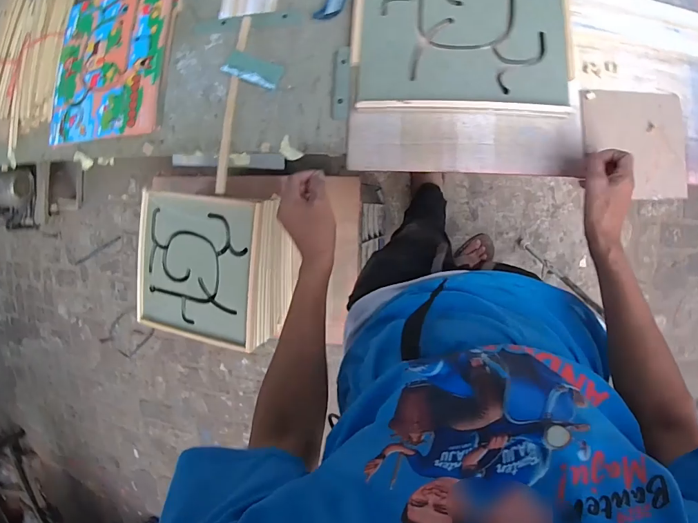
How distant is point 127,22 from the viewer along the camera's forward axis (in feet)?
1.914

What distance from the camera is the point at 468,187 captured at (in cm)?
125.4

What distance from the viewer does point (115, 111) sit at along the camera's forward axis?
2.006ft

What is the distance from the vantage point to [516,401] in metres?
0.260

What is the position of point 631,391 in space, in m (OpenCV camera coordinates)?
(0.290, 0.146, 0.362)

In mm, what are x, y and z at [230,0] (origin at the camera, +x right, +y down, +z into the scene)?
(-206, -406, 567)

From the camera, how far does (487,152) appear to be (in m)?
0.546

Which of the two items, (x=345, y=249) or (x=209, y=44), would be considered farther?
(x=345, y=249)

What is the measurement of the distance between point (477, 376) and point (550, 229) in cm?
109.0

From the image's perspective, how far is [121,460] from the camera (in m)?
1.705

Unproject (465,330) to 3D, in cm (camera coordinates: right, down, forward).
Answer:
(10.7, 6.6, 38.3)

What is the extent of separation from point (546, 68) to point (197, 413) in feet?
5.233

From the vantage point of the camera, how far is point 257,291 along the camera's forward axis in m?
0.831

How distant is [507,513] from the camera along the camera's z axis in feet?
0.607

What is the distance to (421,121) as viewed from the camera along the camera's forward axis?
558mm

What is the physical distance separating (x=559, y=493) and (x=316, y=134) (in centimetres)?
53.1

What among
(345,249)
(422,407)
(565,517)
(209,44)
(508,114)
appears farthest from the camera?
(345,249)

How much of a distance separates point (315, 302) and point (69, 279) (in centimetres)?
158.6

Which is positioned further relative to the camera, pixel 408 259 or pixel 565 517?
pixel 408 259

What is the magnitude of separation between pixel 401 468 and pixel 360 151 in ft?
1.385

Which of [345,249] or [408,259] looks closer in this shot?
[408,259]

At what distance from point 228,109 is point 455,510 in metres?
0.594

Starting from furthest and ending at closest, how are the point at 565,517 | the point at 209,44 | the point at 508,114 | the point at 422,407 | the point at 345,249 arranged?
the point at 345,249
the point at 209,44
the point at 508,114
the point at 422,407
the point at 565,517
